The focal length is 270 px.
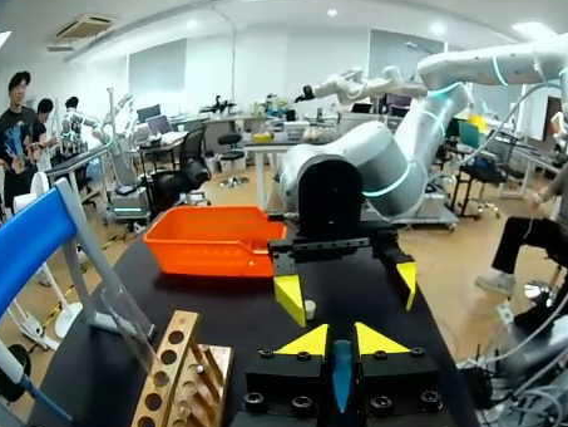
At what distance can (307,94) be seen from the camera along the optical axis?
1767 millimetres

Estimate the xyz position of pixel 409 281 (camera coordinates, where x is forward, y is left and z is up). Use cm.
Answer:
(20.3, -10.5, -5.9)

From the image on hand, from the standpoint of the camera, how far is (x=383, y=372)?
0.219 ft

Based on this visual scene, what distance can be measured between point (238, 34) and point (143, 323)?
5398mm

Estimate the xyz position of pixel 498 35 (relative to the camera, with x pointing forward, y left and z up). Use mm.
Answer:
(2489, -3175, 3001)

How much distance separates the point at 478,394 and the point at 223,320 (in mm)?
1042

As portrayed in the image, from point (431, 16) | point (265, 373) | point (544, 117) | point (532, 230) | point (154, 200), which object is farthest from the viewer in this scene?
point (544, 117)

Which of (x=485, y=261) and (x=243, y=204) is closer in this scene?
(x=485, y=261)

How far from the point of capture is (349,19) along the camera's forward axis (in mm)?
3657

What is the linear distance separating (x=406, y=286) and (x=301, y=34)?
527.6cm

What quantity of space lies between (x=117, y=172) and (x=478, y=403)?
339.8cm

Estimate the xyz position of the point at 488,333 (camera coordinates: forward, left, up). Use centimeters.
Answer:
(102.0, -107.8, -66.0)

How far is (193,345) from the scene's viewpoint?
1.064ft

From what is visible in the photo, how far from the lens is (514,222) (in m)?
1.139

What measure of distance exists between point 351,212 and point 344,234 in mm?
25

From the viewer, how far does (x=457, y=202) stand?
252.8 centimetres

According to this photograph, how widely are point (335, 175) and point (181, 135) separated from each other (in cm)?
262.5

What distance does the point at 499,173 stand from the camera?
7.042ft

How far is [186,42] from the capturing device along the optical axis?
447.1 centimetres

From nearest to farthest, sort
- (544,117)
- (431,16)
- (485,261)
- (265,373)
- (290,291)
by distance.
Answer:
(265,373) < (290,291) < (485,261) < (431,16) < (544,117)

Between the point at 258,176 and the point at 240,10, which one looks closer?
the point at 258,176

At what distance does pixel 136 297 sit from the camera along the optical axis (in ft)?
1.523

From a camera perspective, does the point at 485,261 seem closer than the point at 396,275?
No
